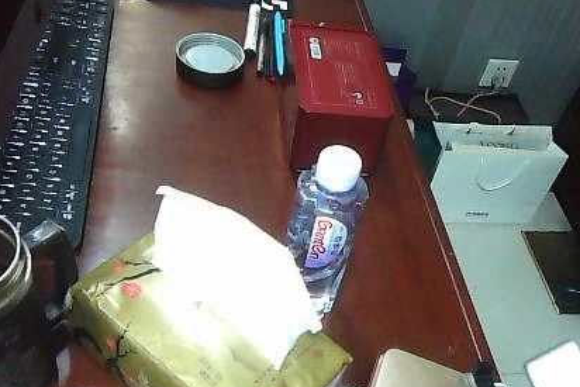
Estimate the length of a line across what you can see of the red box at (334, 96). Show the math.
Real size ≈ 10.5 cm
Opposite edges: (298, 97), (394, 96)
Size in the image = √((394 − 298)² + (97 − 96)²) = 96 px
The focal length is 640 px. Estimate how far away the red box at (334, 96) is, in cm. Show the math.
Distance = focal length × real size ÷ size in the image = 640 × 10.5 ÷ 96 = 70.0 cm
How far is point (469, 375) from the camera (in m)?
0.359
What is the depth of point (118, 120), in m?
0.714
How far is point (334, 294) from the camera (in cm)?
58.0
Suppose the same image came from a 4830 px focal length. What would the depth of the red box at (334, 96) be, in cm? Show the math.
Distance = focal length × real size ÷ size in the image = 4830 × 10.5 ÷ 96 = 528.3 cm
